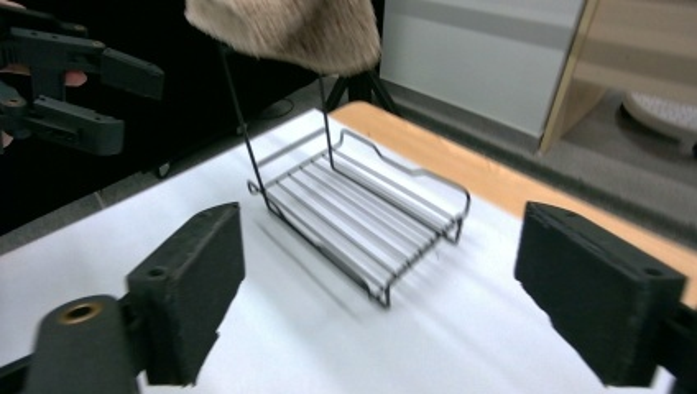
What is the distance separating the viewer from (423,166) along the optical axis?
0.501 meters

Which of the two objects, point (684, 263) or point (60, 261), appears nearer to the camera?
point (684, 263)

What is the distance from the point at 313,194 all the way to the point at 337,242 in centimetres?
8.7

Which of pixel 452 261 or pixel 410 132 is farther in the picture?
pixel 410 132

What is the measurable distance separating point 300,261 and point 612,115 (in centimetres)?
178.4

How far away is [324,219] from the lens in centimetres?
41.9

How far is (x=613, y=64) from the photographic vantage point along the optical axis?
1.127 m

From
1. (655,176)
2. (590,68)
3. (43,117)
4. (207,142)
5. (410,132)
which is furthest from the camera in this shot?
(207,142)

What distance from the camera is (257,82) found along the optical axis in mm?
1625

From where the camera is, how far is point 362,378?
0.283 metres

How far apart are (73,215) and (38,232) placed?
121 mm

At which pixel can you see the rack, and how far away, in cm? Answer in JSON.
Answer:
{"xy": [370, 219], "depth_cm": 41.3}

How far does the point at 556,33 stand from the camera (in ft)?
3.841

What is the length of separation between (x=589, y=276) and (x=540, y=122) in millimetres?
1489

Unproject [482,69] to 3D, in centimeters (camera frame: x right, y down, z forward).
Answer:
(54.1, -51.1, 142.9)

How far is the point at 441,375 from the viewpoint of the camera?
0.919 feet

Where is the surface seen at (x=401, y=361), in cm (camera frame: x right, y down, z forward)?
(4.4, 13.5, 29.0)

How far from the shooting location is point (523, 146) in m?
1.464

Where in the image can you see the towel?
[288, 27]
